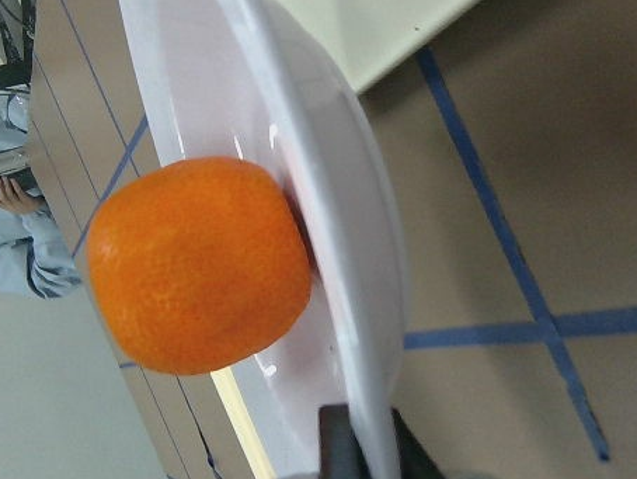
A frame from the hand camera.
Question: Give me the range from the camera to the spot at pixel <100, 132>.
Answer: 75.1 centimetres

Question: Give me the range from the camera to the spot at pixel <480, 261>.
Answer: 28.4 centimetres

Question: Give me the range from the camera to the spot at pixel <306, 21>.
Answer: 31.9 centimetres

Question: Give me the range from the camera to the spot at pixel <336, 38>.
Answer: 30.4 centimetres

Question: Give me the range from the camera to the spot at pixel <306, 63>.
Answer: 18.7 centimetres

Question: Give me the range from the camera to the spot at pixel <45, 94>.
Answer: 91.9 centimetres

